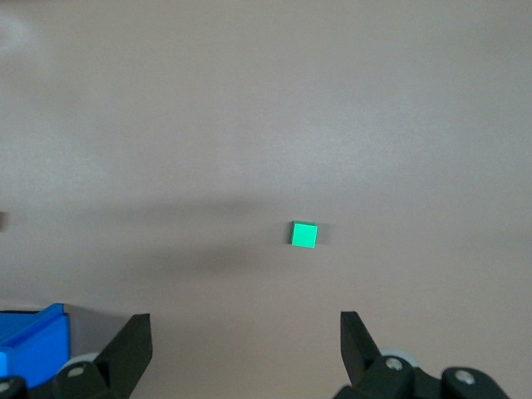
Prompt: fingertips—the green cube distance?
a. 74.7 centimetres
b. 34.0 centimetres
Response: b.

